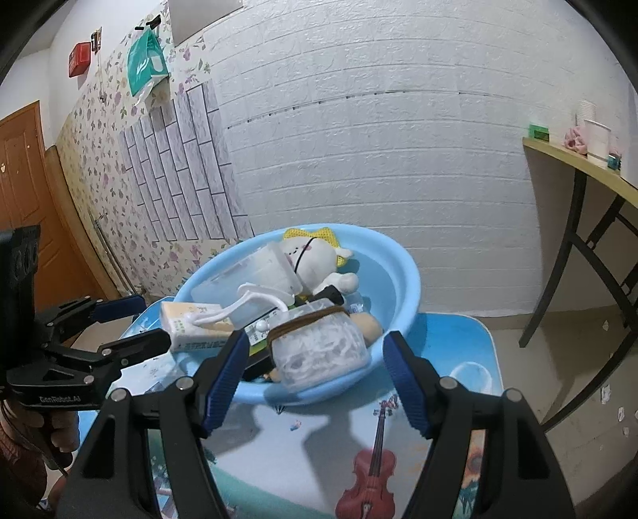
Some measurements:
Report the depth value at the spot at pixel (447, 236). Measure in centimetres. The z-distance from the camera to the spot at pixel (447, 236) is 66.6 cm.
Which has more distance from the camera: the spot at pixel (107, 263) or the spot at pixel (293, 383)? Between the spot at pixel (293, 383) and the spot at pixel (107, 263), the one lying at greater depth is the spot at pixel (107, 263).
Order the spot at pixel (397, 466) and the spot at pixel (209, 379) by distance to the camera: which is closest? Between the spot at pixel (209, 379) and the spot at pixel (397, 466), the nearer to the camera turns out to be the spot at pixel (209, 379).
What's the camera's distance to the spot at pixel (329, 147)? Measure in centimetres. The estimated depth of the spot at pixel (329, 147) from the camera is 61.6 cm.
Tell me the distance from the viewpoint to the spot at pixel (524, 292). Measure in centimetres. The spot at pixel (524, 292) has a depth from the camera of 67.1 cm.
